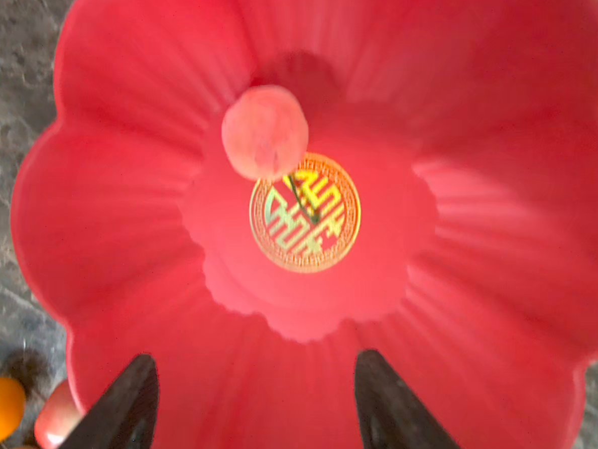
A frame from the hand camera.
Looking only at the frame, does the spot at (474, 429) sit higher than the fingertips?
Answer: No.
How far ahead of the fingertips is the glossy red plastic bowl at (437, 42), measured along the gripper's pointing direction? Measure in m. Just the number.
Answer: 0.094
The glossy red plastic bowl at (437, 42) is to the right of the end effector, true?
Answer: Yes.
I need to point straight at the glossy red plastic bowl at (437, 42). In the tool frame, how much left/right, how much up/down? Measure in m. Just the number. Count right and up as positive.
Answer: [0.077, 0.071]
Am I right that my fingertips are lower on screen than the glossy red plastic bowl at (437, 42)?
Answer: Yes.
